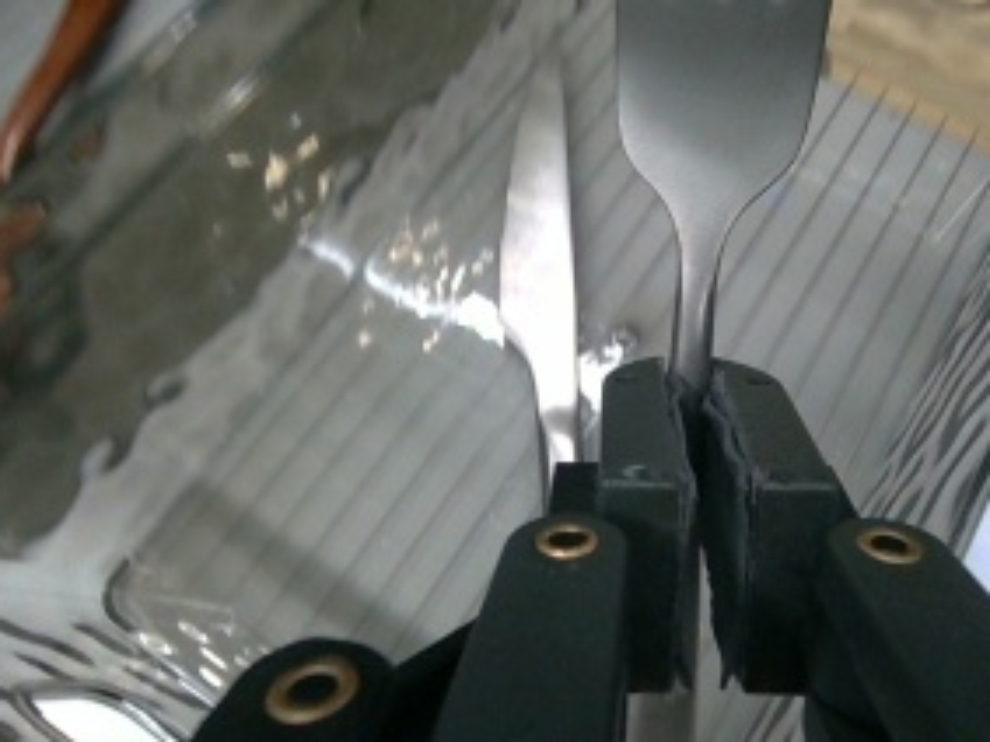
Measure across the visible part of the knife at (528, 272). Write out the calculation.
Real span ~ 2.0 cm
Endpoints: (501, 272), (571, 272)
Span in pixels = 571 - 501 = 70 px
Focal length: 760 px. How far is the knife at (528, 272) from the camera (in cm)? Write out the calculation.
Depth = focal length * real span / span in pixels = 760 * 2.0 / 70 = 21.7 cm
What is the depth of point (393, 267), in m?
0.215
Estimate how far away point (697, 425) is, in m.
0.098
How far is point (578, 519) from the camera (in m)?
0.073
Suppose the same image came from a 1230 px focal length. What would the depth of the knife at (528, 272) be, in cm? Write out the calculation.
Depth = focal length * real span / span in pixels = 1230 * 2.0 / 70 = 35.1 cm
